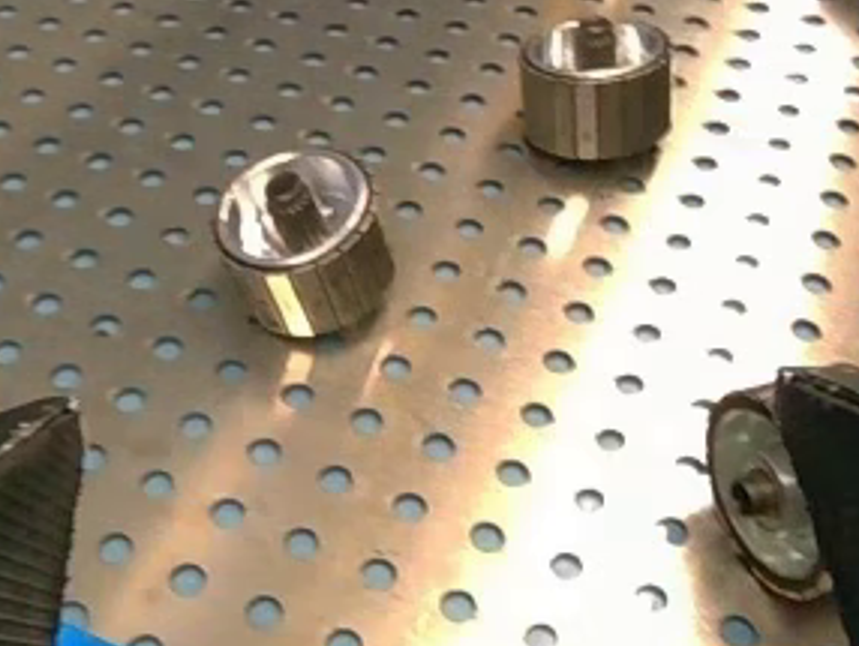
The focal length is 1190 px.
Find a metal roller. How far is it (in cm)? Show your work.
Position in the image: (298, 235)
Edges: (277, 154), (326, 331)
Size in the image = √((326 − 277)² + (331 − 154)²) = 184 px
Real size ≈ 4.0 cm
Depth = focal length × real size ÷ size in the image = 1190 × 4.0 ÷ 184 = 25.9 cm
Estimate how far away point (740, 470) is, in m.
0.211
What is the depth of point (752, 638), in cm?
20.3
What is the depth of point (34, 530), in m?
0.093
